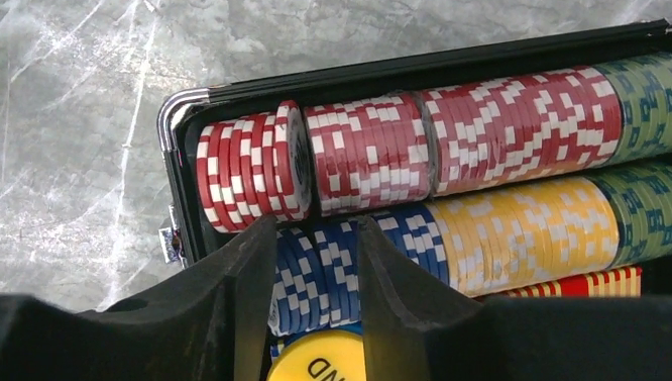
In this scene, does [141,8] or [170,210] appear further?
[170,210]

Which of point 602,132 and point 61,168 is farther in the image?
point 61,168

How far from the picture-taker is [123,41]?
16.6 centimetres

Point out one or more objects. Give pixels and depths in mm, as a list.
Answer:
- blue chips [319, 277]: 154 mm

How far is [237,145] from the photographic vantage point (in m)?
0.141

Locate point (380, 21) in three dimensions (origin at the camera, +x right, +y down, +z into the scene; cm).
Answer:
(1.9, -7.0, 17.9)

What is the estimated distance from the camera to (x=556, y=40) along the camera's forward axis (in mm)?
155

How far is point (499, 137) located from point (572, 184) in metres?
0.046

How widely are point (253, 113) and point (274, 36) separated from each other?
1.73 inches

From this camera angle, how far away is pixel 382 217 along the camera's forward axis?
0.537 feet

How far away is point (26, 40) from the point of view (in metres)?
0.161

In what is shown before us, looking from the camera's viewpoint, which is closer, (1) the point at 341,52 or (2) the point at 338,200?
(2) the point at 338,200

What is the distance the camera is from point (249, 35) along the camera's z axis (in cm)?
17.2

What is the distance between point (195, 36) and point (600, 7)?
0.579 feet

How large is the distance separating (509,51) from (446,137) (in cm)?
4.2

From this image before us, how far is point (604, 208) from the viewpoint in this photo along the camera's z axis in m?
0.165

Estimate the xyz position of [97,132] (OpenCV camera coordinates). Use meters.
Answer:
(-0.096, -0.023, 0.173)

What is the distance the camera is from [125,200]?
0.181 meters
